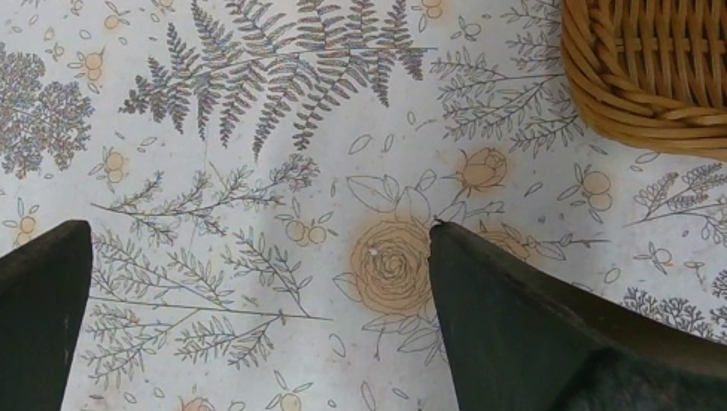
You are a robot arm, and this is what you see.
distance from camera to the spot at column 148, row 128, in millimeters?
320 millimetres

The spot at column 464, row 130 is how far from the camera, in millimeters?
294 millimetres

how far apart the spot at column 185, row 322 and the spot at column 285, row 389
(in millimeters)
57 millimetres

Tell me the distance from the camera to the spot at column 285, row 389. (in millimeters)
291 millimetres

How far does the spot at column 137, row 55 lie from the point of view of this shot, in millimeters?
327 millimetres

